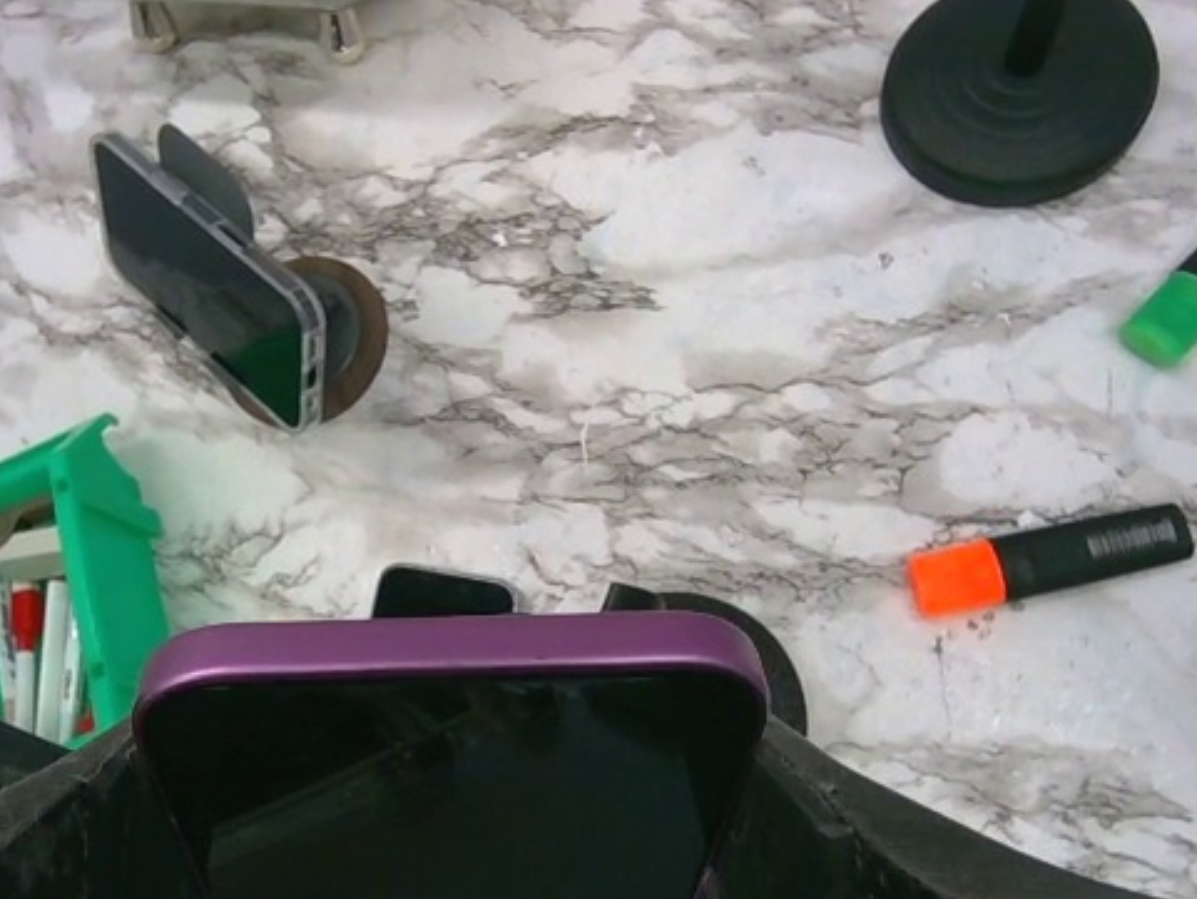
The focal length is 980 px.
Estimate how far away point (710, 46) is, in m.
0.486
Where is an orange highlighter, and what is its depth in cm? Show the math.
Location: (1046, 559)
Edges: (912, 588), (1189, 530)
Size in the image = sqrt((1189 - 912)^2 + (588 - 530)^2) = 283 px
Real size: about 10.8 cm
Depth = focal length * real size / size in the image = 980 * 10.8 / 283 = 37.4 cm
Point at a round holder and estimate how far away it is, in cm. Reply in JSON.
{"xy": [1019, 90], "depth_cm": 42.3}
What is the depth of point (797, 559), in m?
0.430
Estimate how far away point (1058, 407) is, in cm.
41.4
